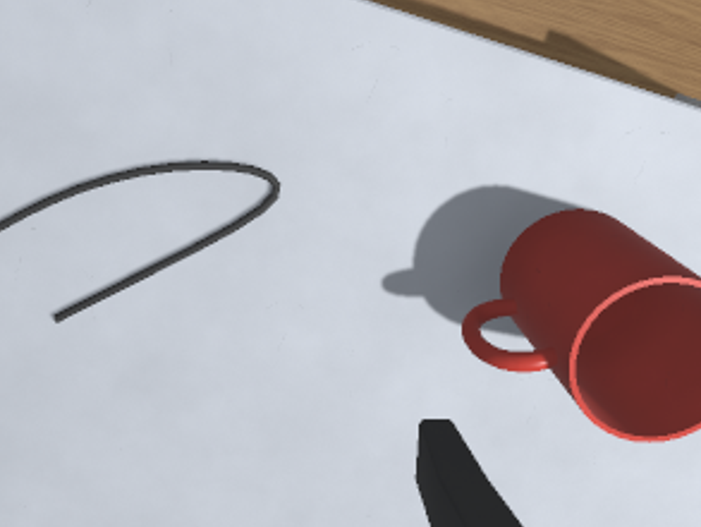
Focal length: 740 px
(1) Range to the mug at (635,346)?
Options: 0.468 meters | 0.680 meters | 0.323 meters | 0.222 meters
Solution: 0.468 meters
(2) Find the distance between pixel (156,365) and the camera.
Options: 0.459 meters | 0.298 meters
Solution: 0.459 meters
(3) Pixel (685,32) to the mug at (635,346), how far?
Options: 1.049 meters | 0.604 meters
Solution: 1.049 meters
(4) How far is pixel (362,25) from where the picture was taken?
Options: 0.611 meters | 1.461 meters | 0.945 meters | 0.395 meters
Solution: 0.395 meters
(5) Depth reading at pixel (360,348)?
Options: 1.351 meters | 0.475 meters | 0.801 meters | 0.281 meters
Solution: 0.475 meters
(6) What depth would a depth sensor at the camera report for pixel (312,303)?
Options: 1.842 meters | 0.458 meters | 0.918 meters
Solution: 0.458 meters
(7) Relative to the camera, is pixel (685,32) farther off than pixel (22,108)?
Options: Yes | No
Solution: Yes
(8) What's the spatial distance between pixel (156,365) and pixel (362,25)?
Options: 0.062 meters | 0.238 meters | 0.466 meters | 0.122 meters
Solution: 0.238 meters
